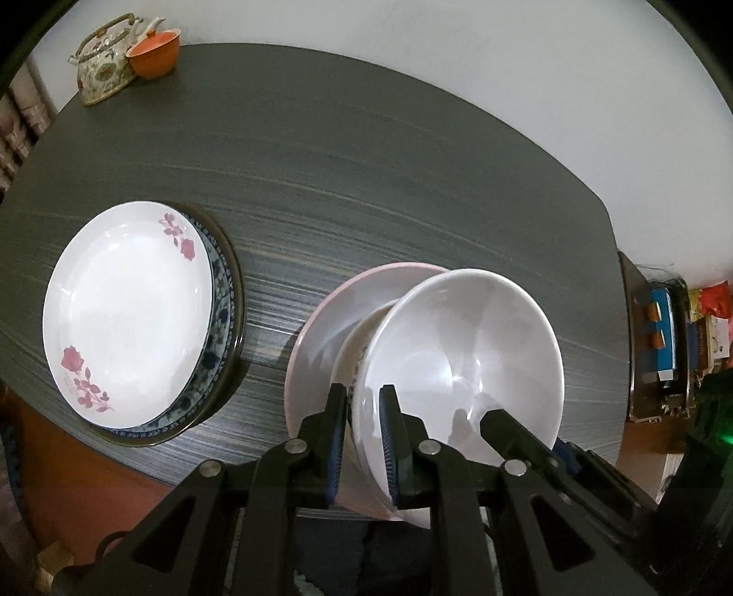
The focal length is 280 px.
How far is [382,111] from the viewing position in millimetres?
270

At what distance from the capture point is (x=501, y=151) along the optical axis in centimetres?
32.1

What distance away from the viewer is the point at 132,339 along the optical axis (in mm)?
153

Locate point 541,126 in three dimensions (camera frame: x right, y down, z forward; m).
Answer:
(0.305, -0.321, 0.325)

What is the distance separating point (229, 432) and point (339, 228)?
0.18 metres

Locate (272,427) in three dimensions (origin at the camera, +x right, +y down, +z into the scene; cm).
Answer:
(-6.2, 7.7, 17.8)

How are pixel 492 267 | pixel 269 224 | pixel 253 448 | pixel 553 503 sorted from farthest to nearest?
pixel 492 267 → pixel 269 224 → pixel 253 448 → pixel 553 503

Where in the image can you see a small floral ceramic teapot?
[104, 69]

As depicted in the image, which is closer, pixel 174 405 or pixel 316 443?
pixel 316 443

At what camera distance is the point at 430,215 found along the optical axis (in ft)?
0.83

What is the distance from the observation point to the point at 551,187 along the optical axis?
34.5cm

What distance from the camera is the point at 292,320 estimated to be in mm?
197

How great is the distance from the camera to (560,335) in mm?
276

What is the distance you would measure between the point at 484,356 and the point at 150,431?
22.0 centimetres

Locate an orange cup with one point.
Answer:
[153,55]

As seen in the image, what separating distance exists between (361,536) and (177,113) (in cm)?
45.2

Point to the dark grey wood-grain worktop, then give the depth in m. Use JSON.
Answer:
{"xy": [367, 174], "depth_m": 0.241}

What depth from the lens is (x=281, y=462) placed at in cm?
7.0

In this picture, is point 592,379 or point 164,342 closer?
point 164,342

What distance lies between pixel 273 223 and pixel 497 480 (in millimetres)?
216
